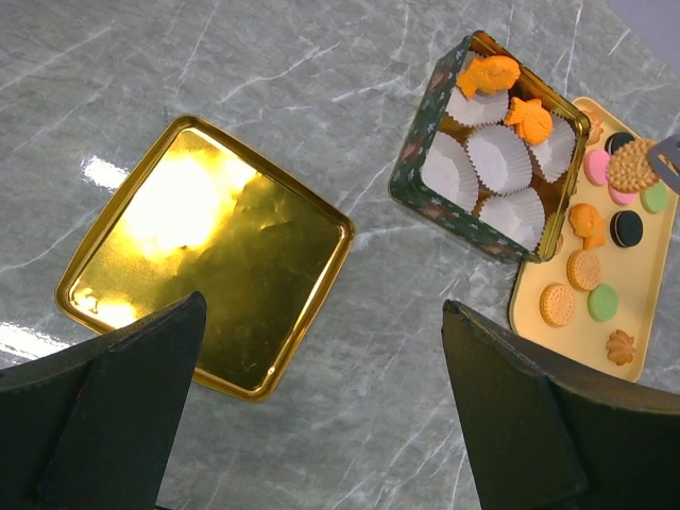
> If you measured straight from the spot at (x=284, y=38) to the spot at (x=83, y=289) with a ruler, what would you get, in metres?
0.266 metres
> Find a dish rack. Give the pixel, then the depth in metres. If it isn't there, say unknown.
unknown
> What is the depth value of the round brown cookie at pixel (x=634, y=164), in metres? If it isn't there, say unknown.
0.368 metres
> Camera-wise, the spot at (x=545, y=282) or the spot at (x=160, y=256), which is closer?
the spot at (x=160, y=256)
